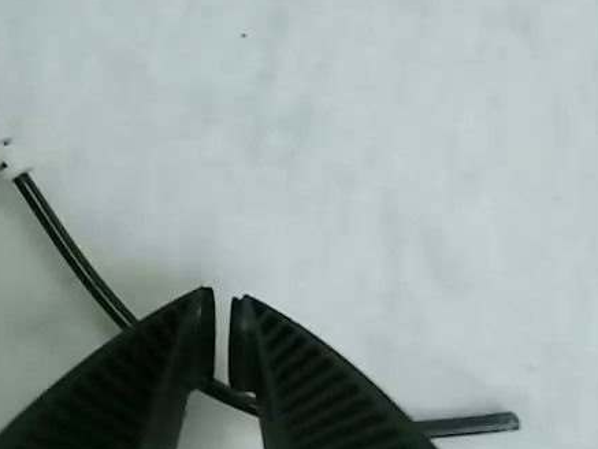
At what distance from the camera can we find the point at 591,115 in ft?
0.533

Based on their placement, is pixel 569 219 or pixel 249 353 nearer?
pixel 249 353

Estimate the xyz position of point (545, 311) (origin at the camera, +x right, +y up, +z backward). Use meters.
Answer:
(0.060, -0.021, -0.156)

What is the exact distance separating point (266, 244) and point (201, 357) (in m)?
0.036

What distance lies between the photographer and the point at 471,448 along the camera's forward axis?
151mm

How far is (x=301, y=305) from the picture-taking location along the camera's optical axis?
0.490 feet

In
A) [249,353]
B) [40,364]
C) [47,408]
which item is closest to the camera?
[47,408]

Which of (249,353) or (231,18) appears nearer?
(249,353)

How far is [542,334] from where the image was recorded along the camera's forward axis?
15.5 centimetres

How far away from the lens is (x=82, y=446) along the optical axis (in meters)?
0.086

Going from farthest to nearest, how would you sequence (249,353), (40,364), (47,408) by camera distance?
(40,364), (249,353), (47,408)

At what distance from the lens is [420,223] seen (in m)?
0.155

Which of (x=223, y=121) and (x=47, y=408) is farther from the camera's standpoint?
(x=223, y=121)

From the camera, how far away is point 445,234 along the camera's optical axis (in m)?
0.155

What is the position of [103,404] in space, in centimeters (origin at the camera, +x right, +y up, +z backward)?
(-3.1, -2.8, -9.6)

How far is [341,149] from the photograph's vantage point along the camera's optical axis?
15.5 centimetres

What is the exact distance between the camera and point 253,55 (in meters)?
0.155

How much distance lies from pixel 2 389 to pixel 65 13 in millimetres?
92

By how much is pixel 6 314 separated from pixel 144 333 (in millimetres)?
48

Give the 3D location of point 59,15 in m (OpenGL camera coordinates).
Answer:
(-0.059, 0.052, -0.151)

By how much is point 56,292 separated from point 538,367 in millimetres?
117

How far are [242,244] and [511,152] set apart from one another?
0.071m
